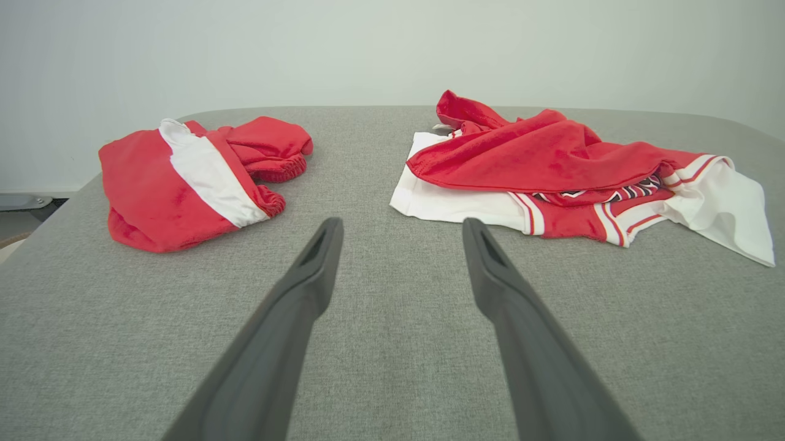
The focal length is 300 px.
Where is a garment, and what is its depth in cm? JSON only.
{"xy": [181, 169], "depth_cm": 24.2}
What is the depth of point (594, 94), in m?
0.622
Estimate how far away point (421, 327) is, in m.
0.195
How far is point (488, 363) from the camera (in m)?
0.184
